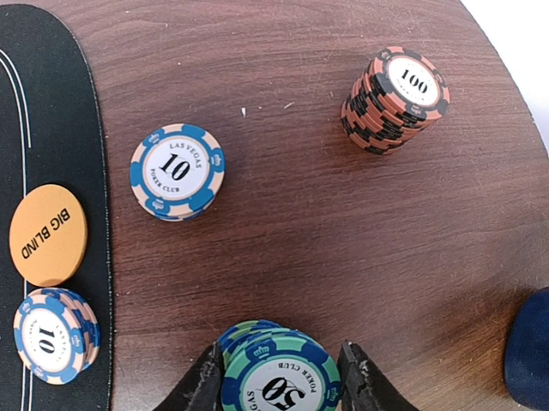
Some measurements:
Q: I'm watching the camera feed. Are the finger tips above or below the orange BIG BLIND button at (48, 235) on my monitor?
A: below
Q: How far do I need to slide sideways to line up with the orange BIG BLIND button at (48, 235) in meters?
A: left 0.108 metres
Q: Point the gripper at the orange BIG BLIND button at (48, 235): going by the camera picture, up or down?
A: up
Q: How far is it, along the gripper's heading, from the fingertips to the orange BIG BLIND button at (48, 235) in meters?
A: approximately 0.027 metres
